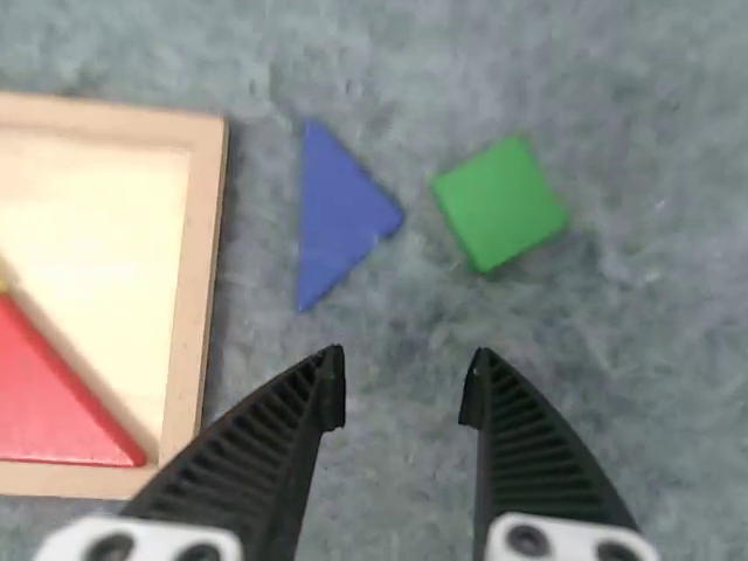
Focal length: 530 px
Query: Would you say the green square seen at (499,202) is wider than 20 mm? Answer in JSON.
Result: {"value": true}
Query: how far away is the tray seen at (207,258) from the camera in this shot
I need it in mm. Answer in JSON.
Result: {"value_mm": 170}
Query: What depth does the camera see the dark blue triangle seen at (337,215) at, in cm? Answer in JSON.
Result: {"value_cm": 17.7}
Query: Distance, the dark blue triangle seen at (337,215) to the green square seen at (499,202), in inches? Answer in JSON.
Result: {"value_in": 2.2}
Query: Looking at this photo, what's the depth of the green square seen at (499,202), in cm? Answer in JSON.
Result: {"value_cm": 18.1}
